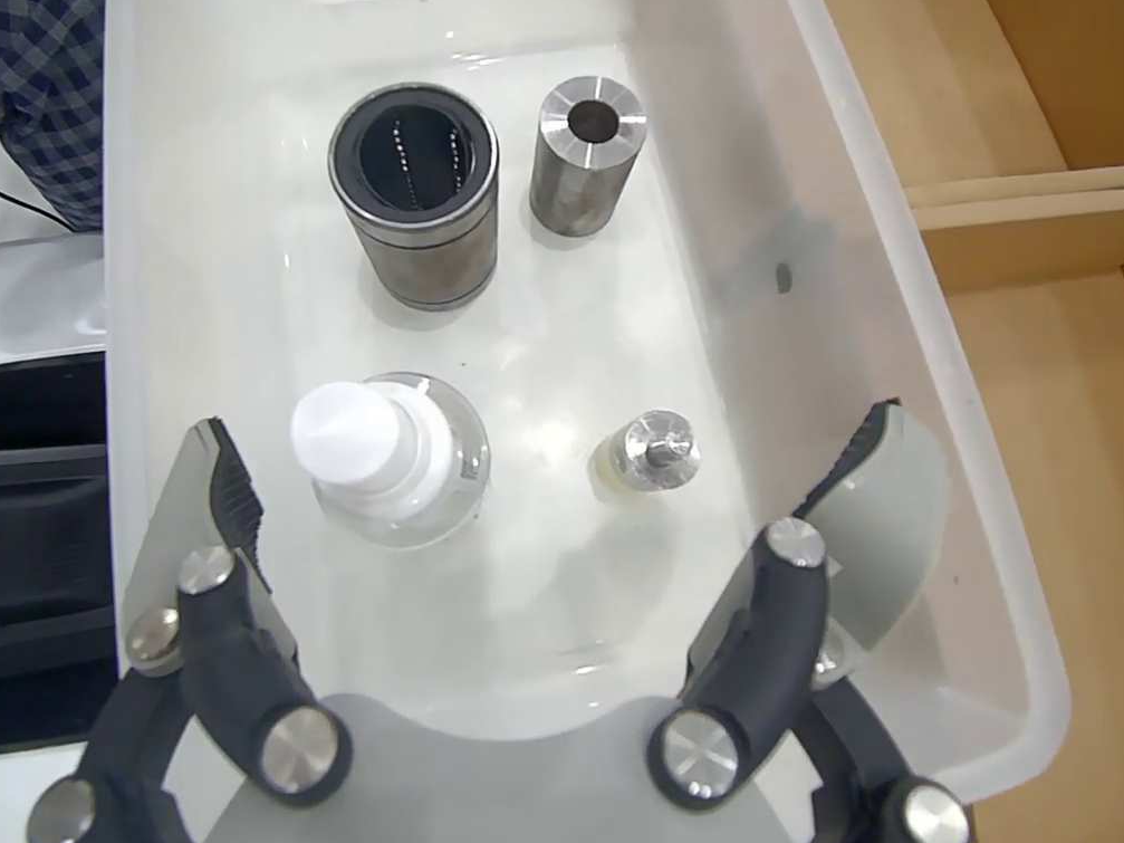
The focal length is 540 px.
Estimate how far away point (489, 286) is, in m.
0.23
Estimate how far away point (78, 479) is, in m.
0.51
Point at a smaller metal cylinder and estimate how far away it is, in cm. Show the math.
Position in the image: (589, 122)
Endpoints: (578, 236), (599, 76)
Size in pixels = sqrt((599 - 578)^2 + (236 - 76)^2) = 161 px
True size ≈ 6.0 cm
Depth = focal length * true size / size in pixels = 540 * 6.0 / 161 = 20.1 cm
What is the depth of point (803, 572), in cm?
7.8
